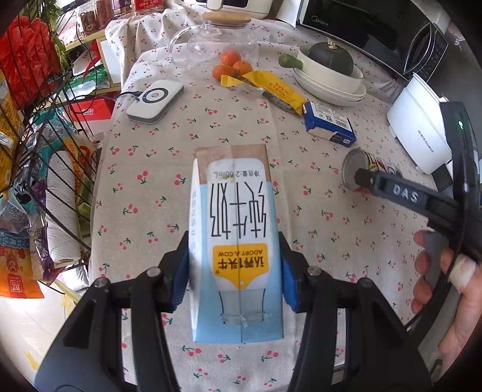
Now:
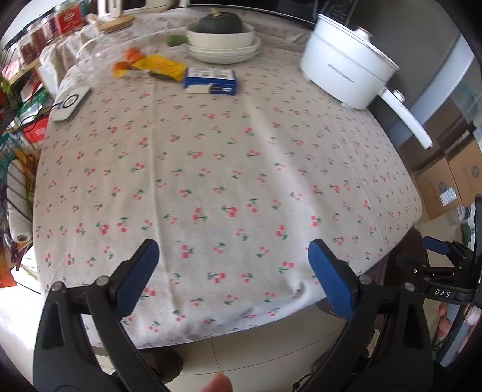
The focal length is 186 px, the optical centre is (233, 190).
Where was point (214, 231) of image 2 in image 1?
hidden
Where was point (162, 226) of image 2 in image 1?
hidden
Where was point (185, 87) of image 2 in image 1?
[310, 126]
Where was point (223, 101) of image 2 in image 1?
[341, 152]
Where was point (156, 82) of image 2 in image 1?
[272, 107]
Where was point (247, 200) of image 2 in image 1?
[363, 267]
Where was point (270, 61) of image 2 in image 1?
[365, 109]
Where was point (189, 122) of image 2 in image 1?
[319, 174]
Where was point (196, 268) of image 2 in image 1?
hidden
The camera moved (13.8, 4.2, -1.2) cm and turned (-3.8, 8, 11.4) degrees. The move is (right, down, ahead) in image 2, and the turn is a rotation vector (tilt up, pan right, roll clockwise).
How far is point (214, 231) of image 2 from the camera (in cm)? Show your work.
In image 1: hidden, so can't triangulate
Depth ≈ 19.6 cm
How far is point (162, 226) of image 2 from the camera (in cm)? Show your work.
In image 1: hidden, so can't triangulate
Depth ≈ 18.8 cm
